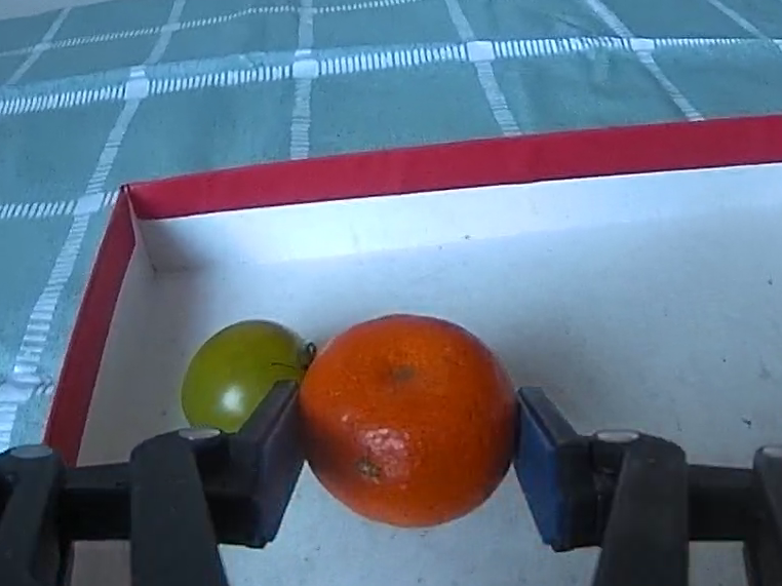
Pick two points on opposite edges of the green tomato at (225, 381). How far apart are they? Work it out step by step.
Actual size ≈ 3.3 cm
Opposite edges: (185, 415), (289, 330)
Apparent size = √((289 - 185)² + (415 - 330)²) = 134 px
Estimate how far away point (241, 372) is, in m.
0.17
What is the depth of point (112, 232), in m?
0.22
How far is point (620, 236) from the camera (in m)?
0.25
